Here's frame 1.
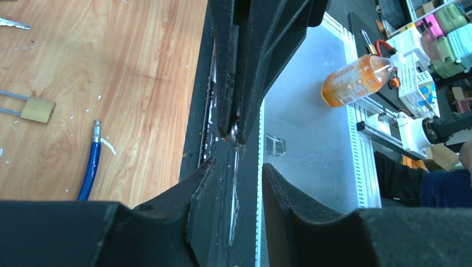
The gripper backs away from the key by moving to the right.
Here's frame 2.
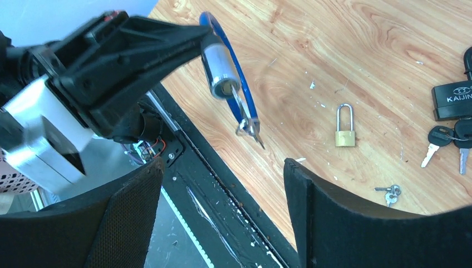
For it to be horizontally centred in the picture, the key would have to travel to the left.
